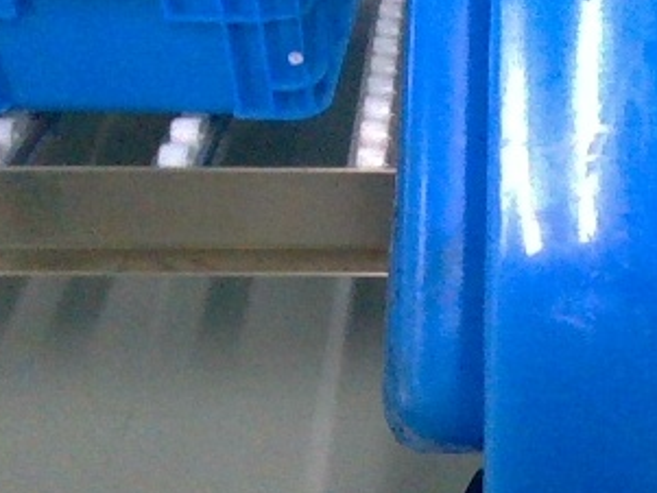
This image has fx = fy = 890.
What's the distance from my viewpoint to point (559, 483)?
Roughly 6.3 centimetres from the viewpoint.
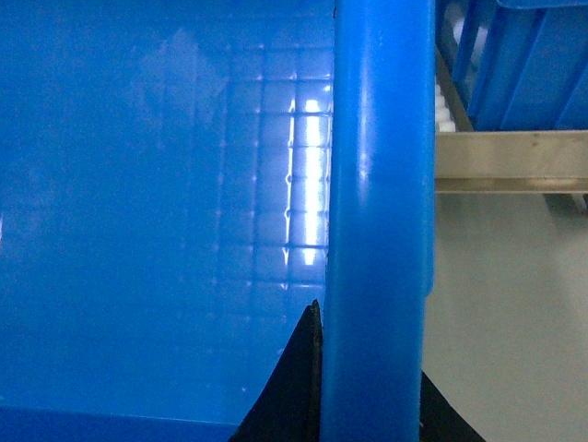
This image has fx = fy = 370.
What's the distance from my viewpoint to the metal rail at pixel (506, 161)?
Roughly 45.7 centimetres from the viewpoint.
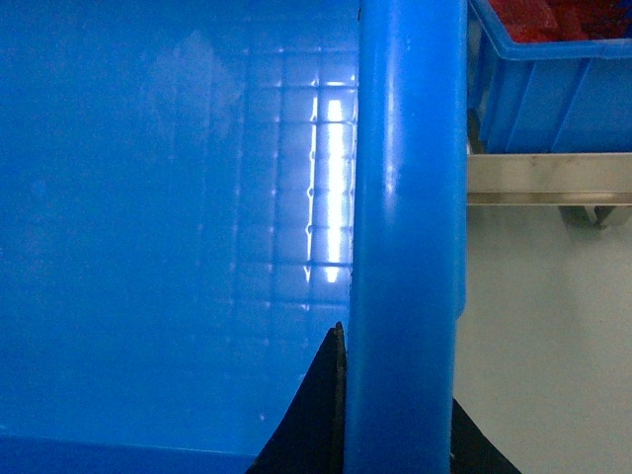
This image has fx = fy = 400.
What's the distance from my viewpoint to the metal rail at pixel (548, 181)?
Roughly 62.1 centimetres from the viewpoint.
